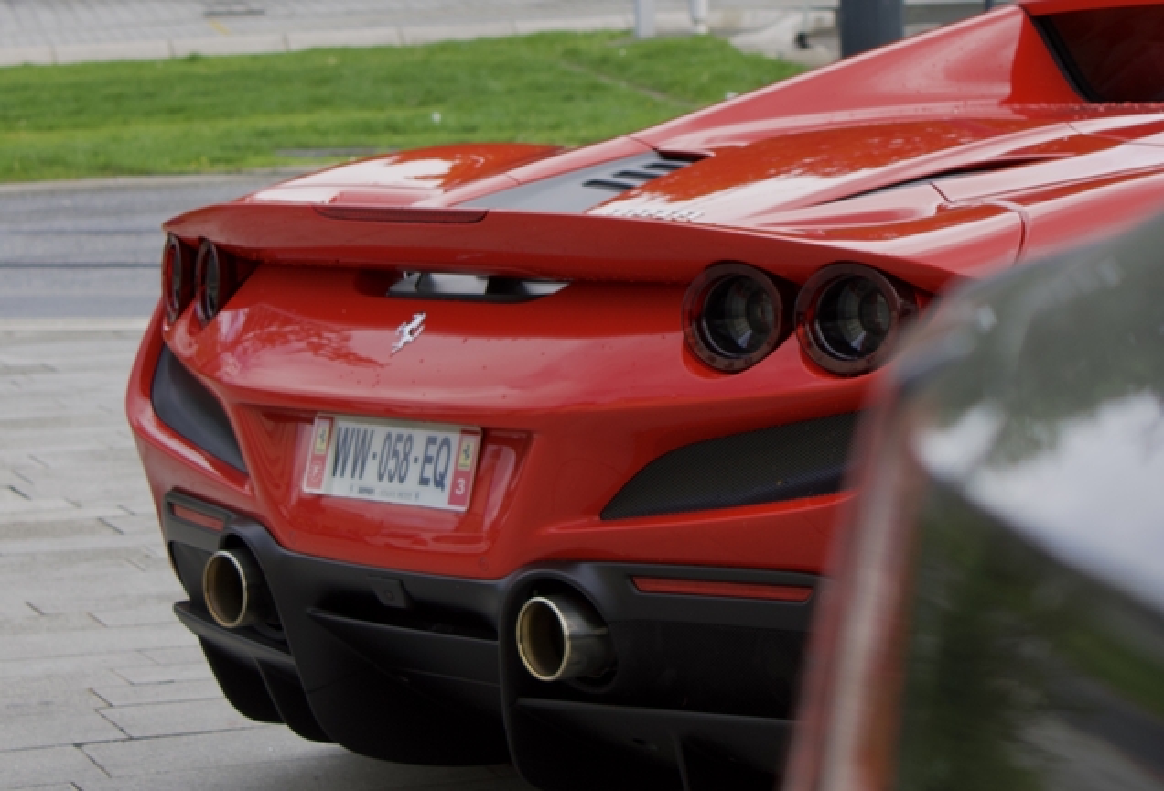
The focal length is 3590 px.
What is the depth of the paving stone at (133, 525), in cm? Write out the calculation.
Edges: (100, 521), (155, 514)
Actual span ~ 17.4 cm
Apparent span = sqrt((155 - 100)**2 + (521 - 514)**2) = 55 px
Distance = focal length * actual span / apparent span = 3590 * 17.4 / 55 = 1135.7 cm
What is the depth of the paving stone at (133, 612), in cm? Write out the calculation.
Edges: (91, 615), (172, 604)
Actual span ~ 21.7 cm
Apparent span = sqrt((172 - 91)**2 + (615 - 604)**2) = 82 px
Distance = focal length * actual span / apparent span = 3590 * 21.7 / 82 = 950.0 cm
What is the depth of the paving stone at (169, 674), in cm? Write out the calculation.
Edges: (121, 677), (211, 670)
Actual span ~ 21.7 cm
Apparent span = sqrt((211 - 121)**2 + (677 - 670)**2) = 90 px
Distance = focal length * actual span / apparent span = 3590 * 21.7 / 90 = 865.6 cm
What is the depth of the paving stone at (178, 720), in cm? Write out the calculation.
Edges: (100, 711), (257, 727)
Actual span ~ 35.5 cm
Apparent span = sqrt((257 - 100)**2 + (727 - 711)**2) = 158 px
Distance = focal length * actual span / apparent span = 3590 * 35.5 / 158 = 806.6 cm
